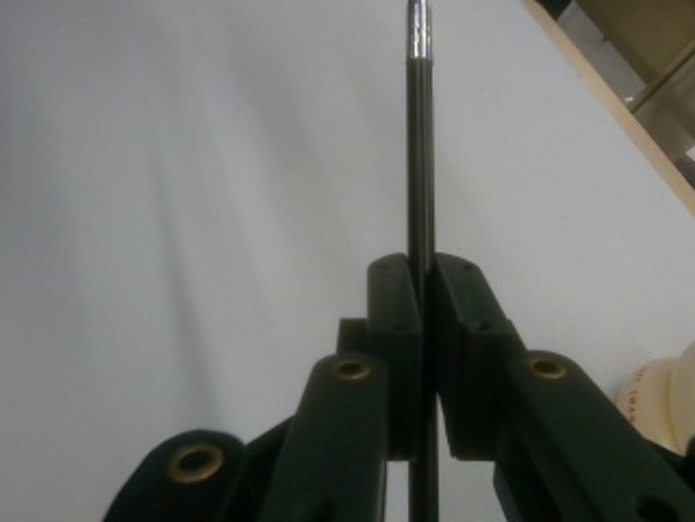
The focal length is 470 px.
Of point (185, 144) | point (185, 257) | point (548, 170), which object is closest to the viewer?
point (185, 257)

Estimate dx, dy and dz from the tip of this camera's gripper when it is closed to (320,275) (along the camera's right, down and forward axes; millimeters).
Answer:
(-28, 0, 107)

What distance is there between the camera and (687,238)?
360mm

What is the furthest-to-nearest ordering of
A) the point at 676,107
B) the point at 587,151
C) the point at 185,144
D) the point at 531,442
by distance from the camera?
the point at 676,107 → the point at 587,151 → the point at 185,144 → the point at 531,442

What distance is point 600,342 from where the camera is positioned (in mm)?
259

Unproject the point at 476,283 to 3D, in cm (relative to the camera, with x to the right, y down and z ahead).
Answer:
(2.5, 0.4, 9.1)

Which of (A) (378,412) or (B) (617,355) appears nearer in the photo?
(A) (378,412)

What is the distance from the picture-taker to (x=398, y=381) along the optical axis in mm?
77

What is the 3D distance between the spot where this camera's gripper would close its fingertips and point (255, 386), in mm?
95

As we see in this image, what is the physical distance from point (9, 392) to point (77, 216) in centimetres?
7.2

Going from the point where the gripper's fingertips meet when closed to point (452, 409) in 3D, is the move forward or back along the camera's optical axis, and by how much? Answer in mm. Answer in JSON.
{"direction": "back", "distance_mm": 33}

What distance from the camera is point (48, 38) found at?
0.787ft

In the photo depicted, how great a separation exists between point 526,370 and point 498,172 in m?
0.271

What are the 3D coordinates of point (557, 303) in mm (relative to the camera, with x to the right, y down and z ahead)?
(121, 24, 265)

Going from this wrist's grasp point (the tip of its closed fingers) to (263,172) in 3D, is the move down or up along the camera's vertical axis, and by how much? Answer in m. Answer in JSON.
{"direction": "up", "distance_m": 0.051}

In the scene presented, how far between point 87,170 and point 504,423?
7.93 inches

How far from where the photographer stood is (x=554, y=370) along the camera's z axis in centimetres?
6.8

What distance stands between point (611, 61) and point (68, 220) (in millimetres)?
2032

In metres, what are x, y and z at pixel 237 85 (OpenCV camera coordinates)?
(-0.062, -0.099, 0.270)

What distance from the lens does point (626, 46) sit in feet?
4.758

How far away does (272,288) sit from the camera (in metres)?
0.207

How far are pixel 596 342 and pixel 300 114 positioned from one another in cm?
21.4

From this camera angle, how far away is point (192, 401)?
0.559 feet

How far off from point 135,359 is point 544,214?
10.10 inches

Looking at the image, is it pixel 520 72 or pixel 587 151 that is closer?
pixel 587 151

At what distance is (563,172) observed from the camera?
0.347 m

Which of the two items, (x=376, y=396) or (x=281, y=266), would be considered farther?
(x=281, y=266)
